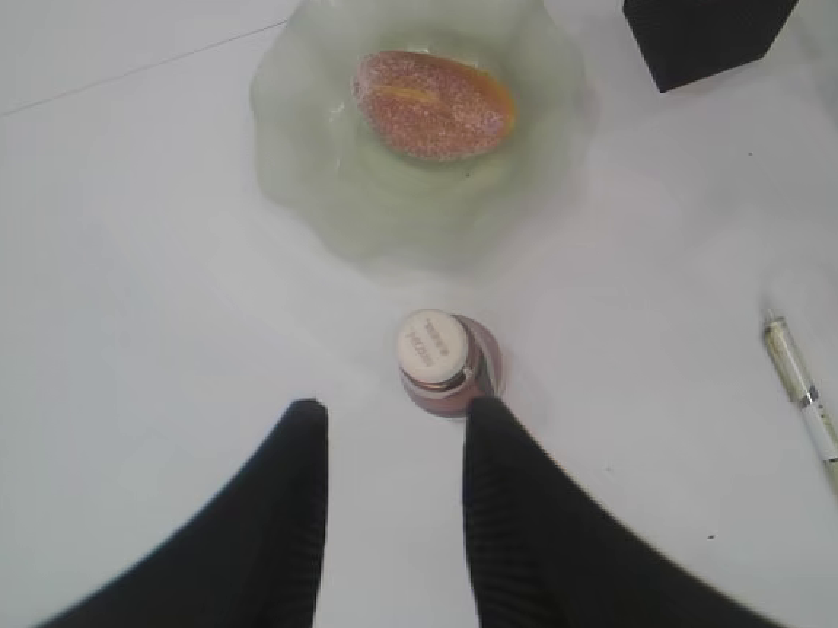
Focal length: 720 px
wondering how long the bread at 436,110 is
111 mm
